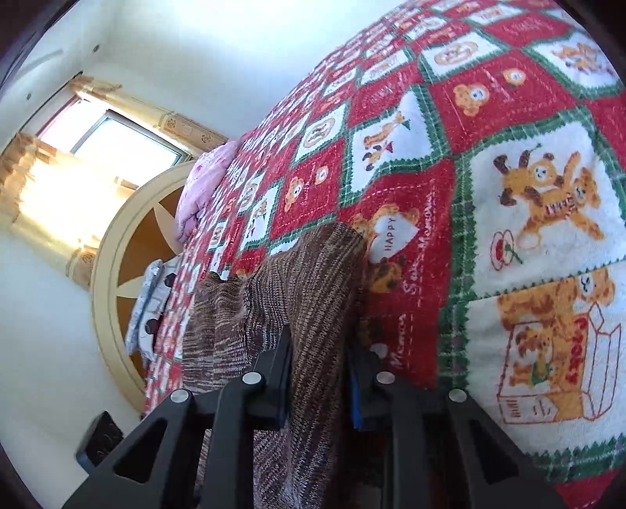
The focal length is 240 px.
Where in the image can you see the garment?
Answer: (308,297)
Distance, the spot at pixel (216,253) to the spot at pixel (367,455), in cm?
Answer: roughly 45.9 centimetres
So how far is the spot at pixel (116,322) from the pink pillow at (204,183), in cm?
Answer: roughly 94.8 centimetres
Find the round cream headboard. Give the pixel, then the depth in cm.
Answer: (129,250), 113.8 centimetres
